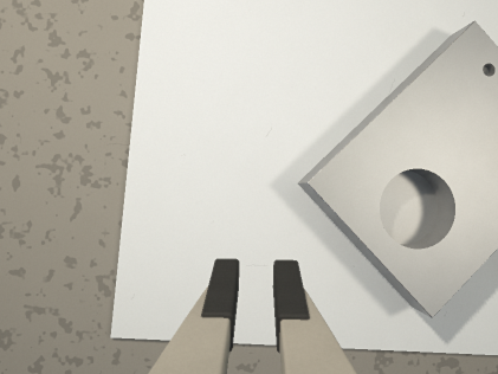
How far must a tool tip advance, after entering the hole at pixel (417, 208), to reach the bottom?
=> ~1 inch
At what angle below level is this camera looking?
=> ~84 degrees
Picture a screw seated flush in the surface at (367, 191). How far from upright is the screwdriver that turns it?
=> ~0 degrees
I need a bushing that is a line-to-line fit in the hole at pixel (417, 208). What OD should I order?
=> ~2 inches
